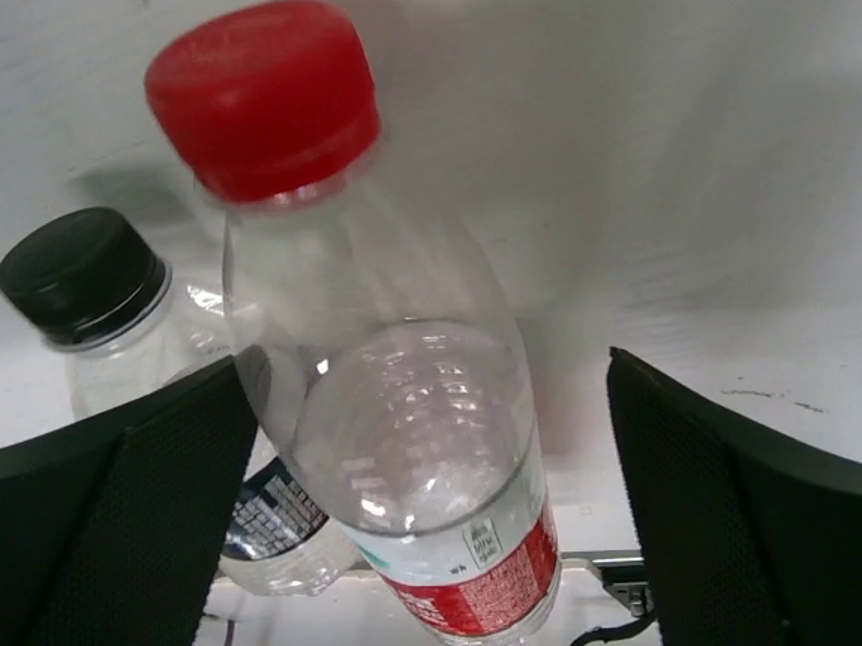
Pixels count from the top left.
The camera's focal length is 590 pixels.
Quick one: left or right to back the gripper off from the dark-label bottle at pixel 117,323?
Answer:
right
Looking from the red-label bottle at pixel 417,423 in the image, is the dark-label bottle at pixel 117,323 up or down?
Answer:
up
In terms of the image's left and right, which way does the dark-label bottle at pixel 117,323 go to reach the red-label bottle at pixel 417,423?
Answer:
right
